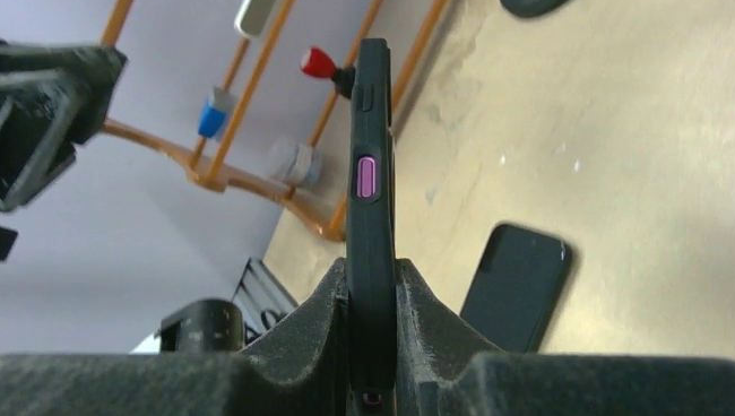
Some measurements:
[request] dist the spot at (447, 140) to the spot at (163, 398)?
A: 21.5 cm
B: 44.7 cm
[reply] B
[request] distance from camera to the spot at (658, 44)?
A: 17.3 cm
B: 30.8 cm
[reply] B
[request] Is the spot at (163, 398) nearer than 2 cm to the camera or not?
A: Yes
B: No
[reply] B
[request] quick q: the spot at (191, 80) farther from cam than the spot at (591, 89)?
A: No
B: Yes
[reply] B
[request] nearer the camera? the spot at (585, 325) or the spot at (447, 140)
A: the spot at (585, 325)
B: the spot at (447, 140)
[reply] A
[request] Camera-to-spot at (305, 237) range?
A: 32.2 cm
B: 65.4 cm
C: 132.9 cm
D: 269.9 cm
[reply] B
